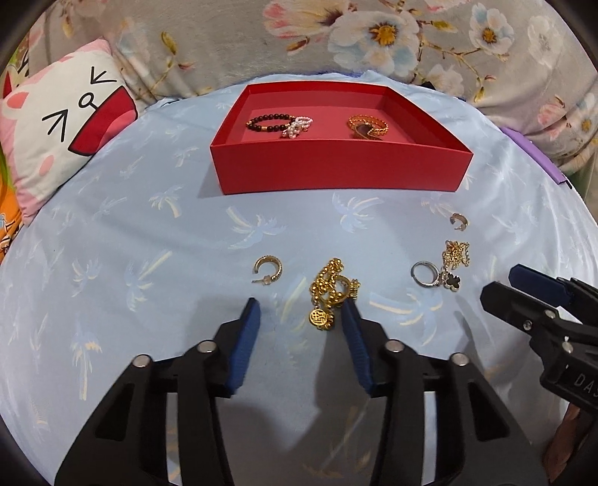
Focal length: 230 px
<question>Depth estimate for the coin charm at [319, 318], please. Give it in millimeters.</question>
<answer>123 mm.</answer>
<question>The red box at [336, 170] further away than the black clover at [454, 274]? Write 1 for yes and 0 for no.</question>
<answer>1</answer>
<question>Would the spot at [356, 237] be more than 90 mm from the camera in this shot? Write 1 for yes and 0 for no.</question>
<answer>1</answer>
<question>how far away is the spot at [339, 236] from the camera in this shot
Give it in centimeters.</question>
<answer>16.3 cm.</answer>
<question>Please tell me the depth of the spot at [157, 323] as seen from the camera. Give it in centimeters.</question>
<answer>11.8 cm.</answer>
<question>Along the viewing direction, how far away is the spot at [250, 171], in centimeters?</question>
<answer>17.8 cm.</answer>
